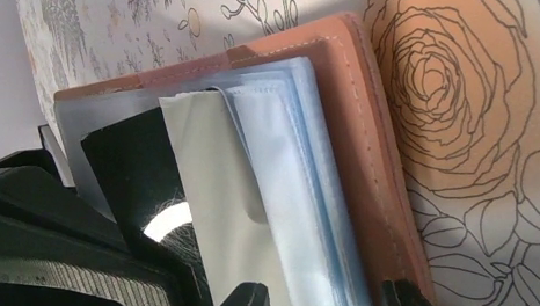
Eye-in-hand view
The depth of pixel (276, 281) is eleven centimetres.
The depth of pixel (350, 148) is nine centimetres.
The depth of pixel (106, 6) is twenty-four centimetres.
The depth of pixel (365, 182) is nine centimetres.
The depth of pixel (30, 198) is seventeen centimetres.
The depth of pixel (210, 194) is twelve centimetres.
